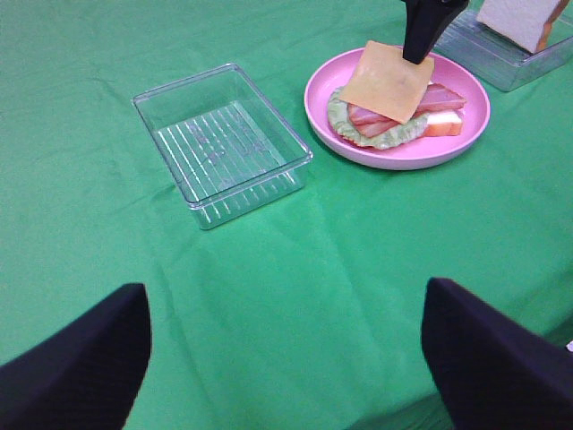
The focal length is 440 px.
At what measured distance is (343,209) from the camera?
44.9cm

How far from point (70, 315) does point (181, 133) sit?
0.784 feet

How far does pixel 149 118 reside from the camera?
1.732 feet

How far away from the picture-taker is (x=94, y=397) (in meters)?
0.089

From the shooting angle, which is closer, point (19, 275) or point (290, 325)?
point (290, 325)

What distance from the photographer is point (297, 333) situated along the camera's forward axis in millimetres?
367

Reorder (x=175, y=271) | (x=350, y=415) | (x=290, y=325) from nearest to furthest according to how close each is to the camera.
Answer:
1. (x=350, y=415)
2. (x=290, y=325)
3. (x=175, y=271)

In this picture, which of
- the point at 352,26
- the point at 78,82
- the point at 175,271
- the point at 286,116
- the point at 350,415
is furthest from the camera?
the point at 352,26

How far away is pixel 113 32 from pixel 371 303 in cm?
58.1

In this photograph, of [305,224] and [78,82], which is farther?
[78,82]

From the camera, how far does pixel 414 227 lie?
0.432m

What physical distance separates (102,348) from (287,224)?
0.350 metres

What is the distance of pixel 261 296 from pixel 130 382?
0.942ft

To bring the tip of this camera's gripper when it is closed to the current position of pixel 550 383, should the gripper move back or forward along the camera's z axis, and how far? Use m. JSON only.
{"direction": "back", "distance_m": 0.050}

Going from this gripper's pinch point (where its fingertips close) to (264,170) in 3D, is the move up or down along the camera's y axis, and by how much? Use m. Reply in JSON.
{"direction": "up", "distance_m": 0.059}

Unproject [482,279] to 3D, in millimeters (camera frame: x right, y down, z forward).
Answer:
(175, 74, 394)

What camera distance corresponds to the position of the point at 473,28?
660 mm

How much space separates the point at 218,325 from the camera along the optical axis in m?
0.374

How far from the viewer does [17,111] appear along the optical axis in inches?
22.68

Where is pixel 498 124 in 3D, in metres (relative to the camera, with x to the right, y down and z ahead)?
(0.250, -0.083, 0.522)

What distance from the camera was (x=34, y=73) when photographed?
2.072 feet

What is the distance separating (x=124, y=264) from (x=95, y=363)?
1.144 ft

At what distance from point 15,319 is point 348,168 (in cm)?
34.7

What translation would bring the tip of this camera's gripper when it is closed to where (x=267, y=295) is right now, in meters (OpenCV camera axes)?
(-0.016, 0.056, 0.269)

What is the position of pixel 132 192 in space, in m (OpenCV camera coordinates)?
(-0.164, -0.004, 0.476)

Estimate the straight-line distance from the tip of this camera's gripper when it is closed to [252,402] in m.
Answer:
0.247

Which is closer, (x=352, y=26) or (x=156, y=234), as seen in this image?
(x=156, y=234)
